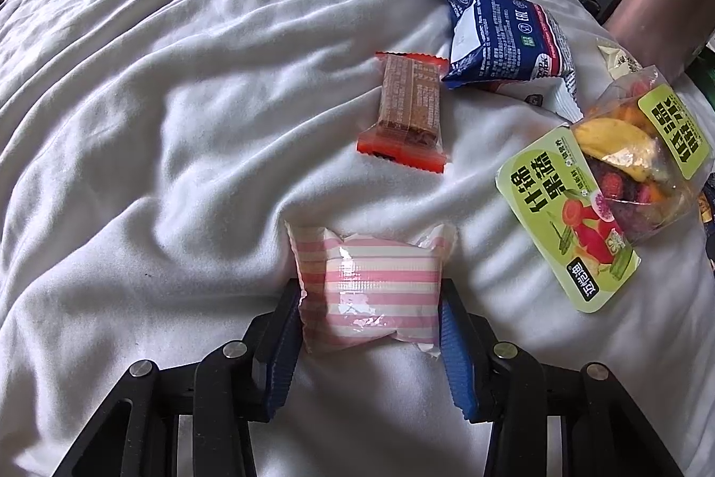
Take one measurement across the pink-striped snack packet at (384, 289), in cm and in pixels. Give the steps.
True span ≈ 4.4 cm
Edge pixels: (301, 290), (440, 289)
Apparent span = √((440 − 301)² + (290 − 289)²) = 139 px
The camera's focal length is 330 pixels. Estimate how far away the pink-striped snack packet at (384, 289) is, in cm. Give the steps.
Distance from the camera = focal length × true span / apparent span = 330 × 4.4 / 139 = 10.4 cm
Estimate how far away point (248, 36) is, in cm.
12.9
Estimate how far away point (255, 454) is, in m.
0.074
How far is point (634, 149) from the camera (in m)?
0.096
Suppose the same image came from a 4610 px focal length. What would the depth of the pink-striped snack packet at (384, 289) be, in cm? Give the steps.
Distance from the camera = focal length × true span / apparent span = 4610 × 4.4 / 139 = 145.9 cm
